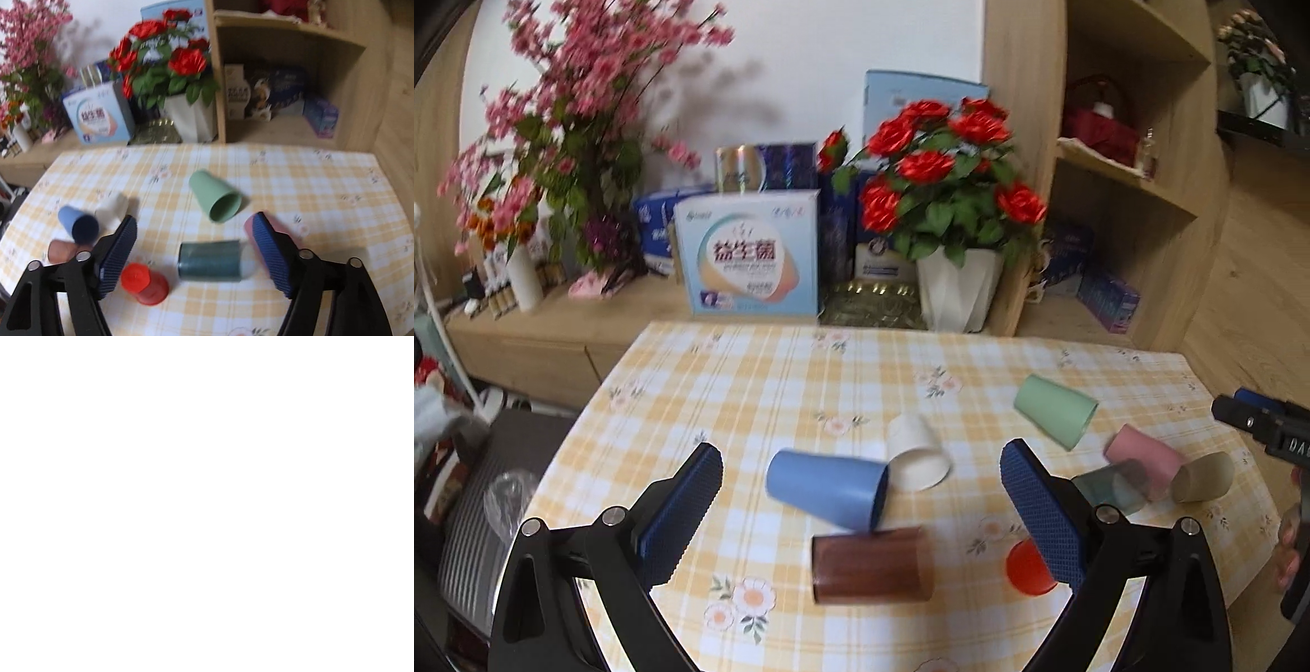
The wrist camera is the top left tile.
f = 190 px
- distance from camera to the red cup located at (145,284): 20.9 cm
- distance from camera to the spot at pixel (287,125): 66.7 cm
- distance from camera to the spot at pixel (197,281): 24.7 cm
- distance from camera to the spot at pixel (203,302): 24.0 cm
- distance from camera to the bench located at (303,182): 41.5 cm
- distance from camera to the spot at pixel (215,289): 25.7 cm
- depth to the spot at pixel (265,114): 68.0 cm
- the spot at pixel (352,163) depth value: 44.4 cm
